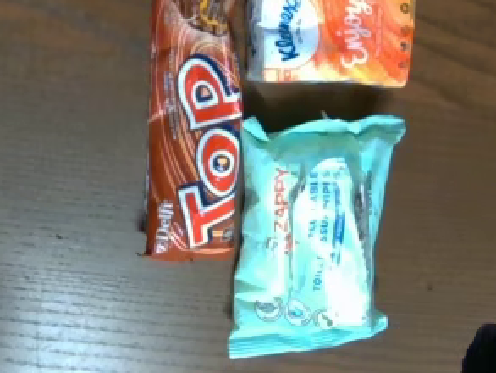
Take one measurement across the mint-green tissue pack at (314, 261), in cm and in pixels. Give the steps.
True size ≈ 12.1 cm
Edge pixels: (309, 350), (324, 119)
Apparent size = √((324 − 309)² + (350 − 119)²) = 231 px
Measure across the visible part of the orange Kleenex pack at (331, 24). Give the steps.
True size ≈ 7.5 cm
Edge pixels: (250, 21), (414, 29)
Apparent size = √((414 − 250)² + (29 − 21)²) = 164 px
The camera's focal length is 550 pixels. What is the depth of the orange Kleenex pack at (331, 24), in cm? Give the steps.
Distance from the camera = focal length × true size ÷ apparent size = 550 × 7.5 ÷ 164 = 25.2 cm
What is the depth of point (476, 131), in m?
0.303
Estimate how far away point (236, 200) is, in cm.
28.5
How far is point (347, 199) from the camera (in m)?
0.255
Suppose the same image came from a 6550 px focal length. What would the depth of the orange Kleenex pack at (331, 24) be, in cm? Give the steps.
Distance from the camera = focal length × true size ÷ apparent size = 6550 × 7.5 ÷ 164 = 299.5 cm
